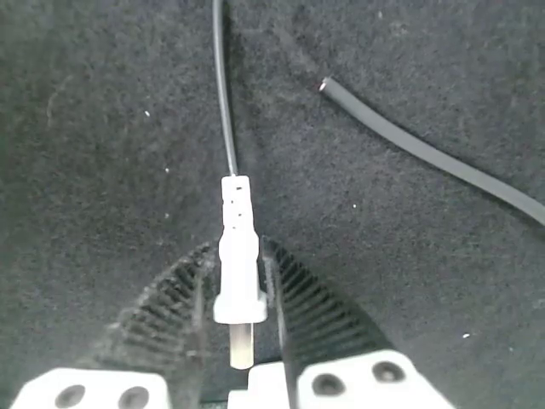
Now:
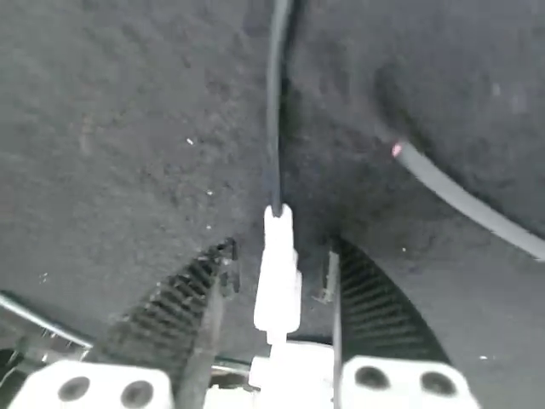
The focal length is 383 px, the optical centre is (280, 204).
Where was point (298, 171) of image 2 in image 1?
[246, 128]
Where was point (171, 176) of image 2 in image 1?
[132, 154]
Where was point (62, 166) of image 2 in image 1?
[26, 161]
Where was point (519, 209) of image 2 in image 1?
[433, 131]
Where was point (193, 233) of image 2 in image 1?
[155, 222]
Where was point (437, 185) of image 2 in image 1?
[361, 114]
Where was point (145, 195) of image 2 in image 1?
[106, 182]
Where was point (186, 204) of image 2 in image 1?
[147, 185]
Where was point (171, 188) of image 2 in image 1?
[132, 169]
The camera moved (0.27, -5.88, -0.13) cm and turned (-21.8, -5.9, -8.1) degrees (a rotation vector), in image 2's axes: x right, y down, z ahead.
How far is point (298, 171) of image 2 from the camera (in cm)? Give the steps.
Same point in image 1: (246, 128)
Lens distortion: small
With the camera's turn undone = (246, 128) rotated by (21.8, 5.9, 8.1) degrees = (308, -46)
Disparity in y = -46 - 171 = -217 px
Pixels from centre = -46 - 204 = -250 px
Depth = (focal length · move down - pixels from centre · move ahead) / disparity = (383 · (-5.88) - (-250) · (-0.13)) / (-217) = (-2252.04 - 32.5) / (-217) = -2284.54 / (-217) = 10.5 cm
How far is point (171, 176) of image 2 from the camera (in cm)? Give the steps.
Same point in image 1: (132, 154)
Lens distortion: small
With the camera's turn undone = (132, 154) rotated by (21.8, 5.9, 8.1) degrees = (179, -26)
Disparity in y = -26 - 176 = -202 px
Pixels from centre = -26 - 204 = -230 px
Depth = (focal length · move down - pixels from centre · move ahead) / disparity = (383 · (-5.88) - (-230) · (-0.13)) / (-202) = (-2252.04 - 29.9) / (-202) = -2281.94 / (-202) = 11.3 cm
